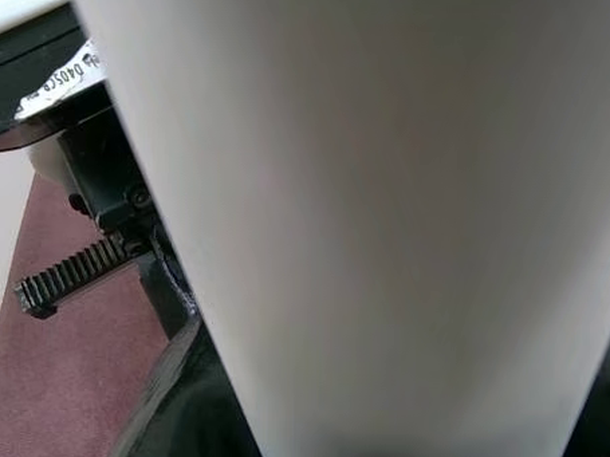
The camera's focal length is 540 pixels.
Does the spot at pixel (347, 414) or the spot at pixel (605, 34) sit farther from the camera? The spot at pixel (347, 414)
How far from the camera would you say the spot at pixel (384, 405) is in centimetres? 6.3 centimetres
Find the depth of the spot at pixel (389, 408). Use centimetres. 6.4 centimetres
